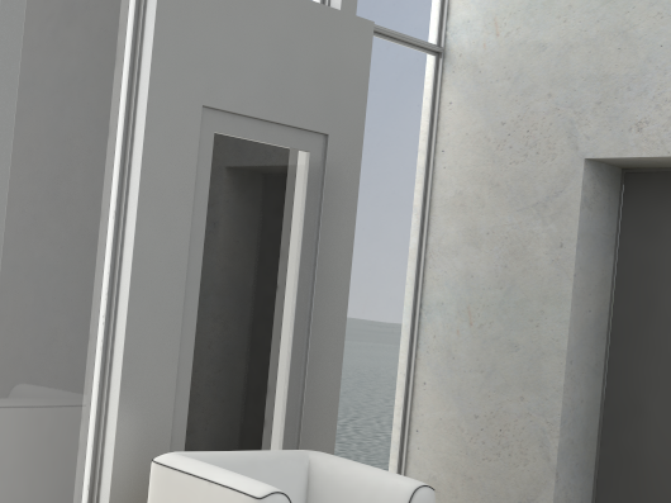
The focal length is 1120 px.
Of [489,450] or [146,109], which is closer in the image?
[146,109]

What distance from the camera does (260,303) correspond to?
5.18 metres

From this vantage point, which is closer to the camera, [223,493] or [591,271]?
[223,493]

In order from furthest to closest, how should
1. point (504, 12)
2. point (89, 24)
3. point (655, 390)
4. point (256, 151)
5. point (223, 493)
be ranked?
point (504, 12)
point (655, 390)
point (256, 151)
point (89, 24)
point (223, 493)

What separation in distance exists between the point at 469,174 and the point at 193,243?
1769 mm

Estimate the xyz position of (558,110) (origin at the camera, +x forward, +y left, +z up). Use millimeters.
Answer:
(5653, -1084, 686)

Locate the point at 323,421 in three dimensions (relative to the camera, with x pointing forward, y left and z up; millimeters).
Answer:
(5477, 60, -826)

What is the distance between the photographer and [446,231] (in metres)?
6.05

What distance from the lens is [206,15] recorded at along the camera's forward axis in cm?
483

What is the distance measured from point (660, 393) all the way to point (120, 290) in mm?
2652

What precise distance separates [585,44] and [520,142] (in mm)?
559

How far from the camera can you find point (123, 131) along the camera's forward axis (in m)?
4.66

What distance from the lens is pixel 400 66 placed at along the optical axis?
5.96m

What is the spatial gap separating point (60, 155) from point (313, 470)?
1607 millimetres

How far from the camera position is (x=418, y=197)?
6114 mm

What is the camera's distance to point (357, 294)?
228 inches

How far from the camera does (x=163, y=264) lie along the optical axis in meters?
4.71

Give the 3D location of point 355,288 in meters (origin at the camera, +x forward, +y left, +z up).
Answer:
(5.77, -0.10, -0.19)

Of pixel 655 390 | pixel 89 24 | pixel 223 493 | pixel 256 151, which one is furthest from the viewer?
pixel 655 390

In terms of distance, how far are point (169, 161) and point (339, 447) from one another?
6.13 feet

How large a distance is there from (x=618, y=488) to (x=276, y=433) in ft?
5.62

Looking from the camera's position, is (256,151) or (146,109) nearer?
(146,109)

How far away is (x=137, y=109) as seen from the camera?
4656 millimetres
